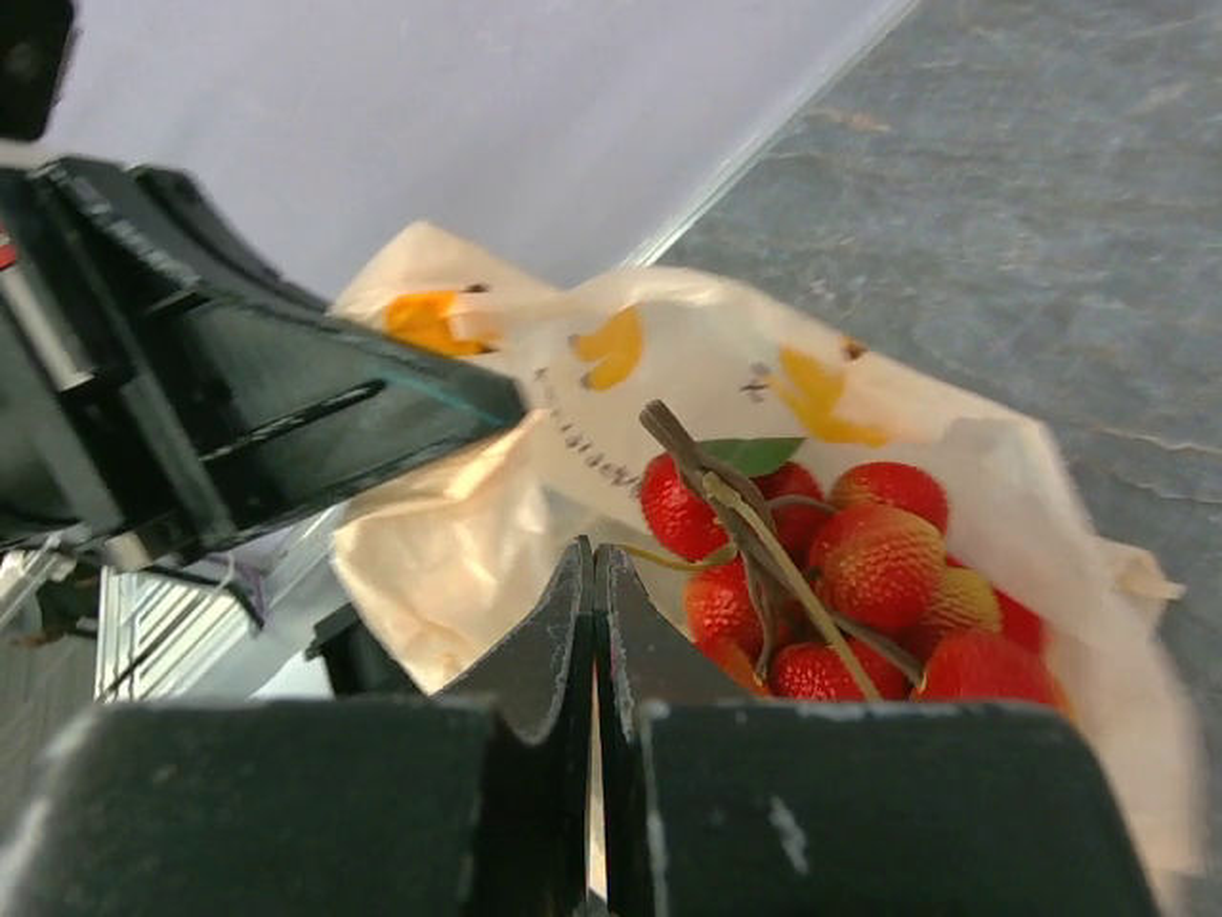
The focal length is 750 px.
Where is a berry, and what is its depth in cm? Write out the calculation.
Pixel: (841, 574)
Opposite edges: (822, 538), (936, 591)
Apparent size = √((936 − 822)² + (591 − 538)²) = 126 px
Actual size ≈ 3.2 cm
Distance from the camera = focal length × actual size ÷ apparent size = 750 × 3.2 ÷ 126 = 19.0 cm
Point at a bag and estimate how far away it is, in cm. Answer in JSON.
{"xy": [554, 449], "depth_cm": 20.7}
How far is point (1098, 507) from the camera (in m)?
0.330
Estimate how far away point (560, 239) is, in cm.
61.3
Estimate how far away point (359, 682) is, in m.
0.356
